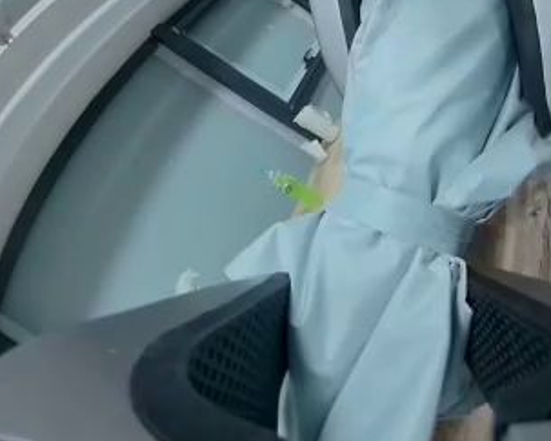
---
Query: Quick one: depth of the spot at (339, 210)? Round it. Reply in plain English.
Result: I'd say 0.10 m.
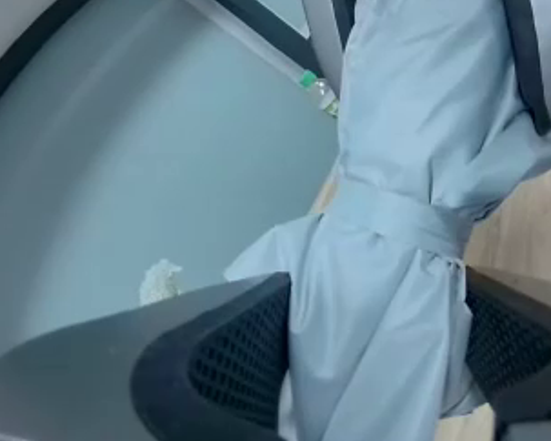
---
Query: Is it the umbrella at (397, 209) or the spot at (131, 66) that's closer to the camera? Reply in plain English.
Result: The umbrella at (397, 209), I think.
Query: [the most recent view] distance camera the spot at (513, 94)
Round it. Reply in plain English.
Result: Around 0.07 m.
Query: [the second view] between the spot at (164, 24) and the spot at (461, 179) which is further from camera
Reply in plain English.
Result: The spot at (164, 24), it's more distant.
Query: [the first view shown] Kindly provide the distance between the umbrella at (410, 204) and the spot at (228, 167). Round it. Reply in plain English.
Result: I'd say 1.37 m.
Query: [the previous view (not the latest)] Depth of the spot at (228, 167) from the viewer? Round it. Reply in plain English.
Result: Somewhere near 1.40 m.
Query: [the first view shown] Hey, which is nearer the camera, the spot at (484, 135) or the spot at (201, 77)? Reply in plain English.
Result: The spot at (484, 135) is nearer the lens.
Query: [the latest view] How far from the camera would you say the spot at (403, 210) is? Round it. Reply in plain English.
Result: Approximately 0.08 m.
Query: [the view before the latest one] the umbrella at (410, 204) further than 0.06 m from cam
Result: Yes
